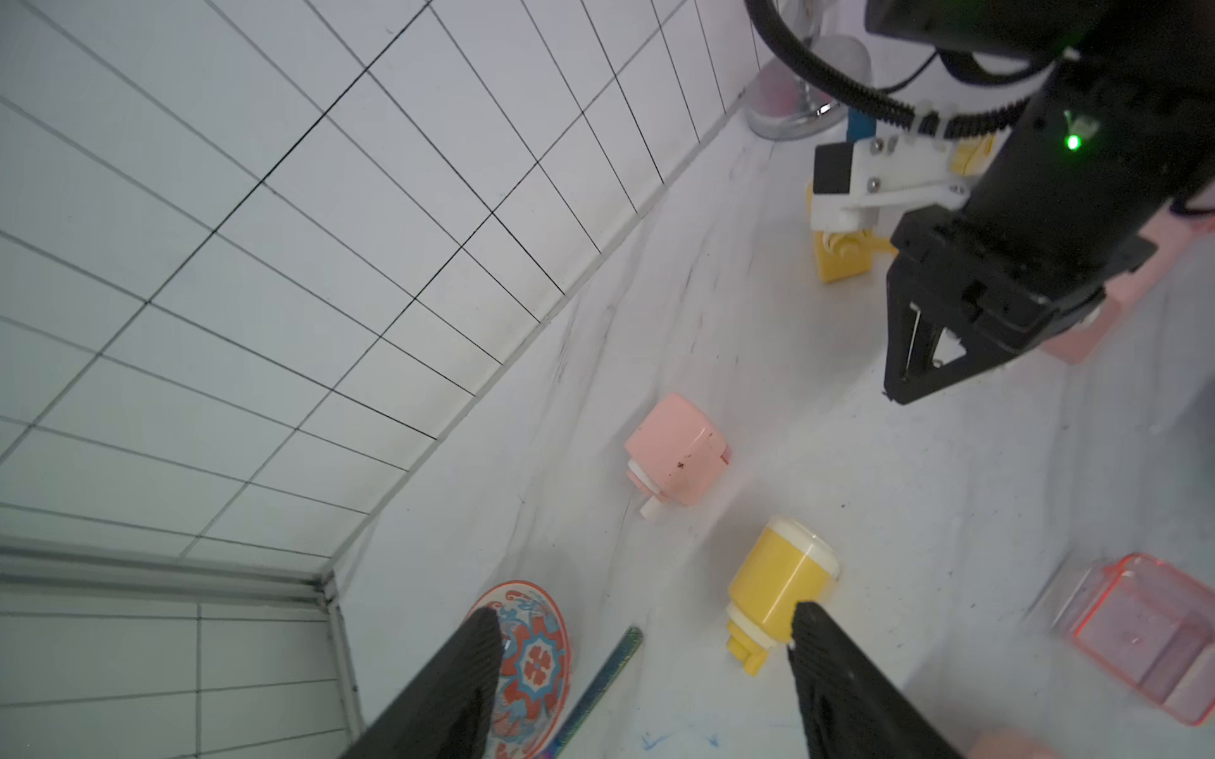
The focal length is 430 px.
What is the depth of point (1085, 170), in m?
0.15
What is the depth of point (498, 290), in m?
0.54
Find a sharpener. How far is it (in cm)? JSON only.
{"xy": [779, 588], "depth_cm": 24.7}
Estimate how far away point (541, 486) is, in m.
0.45
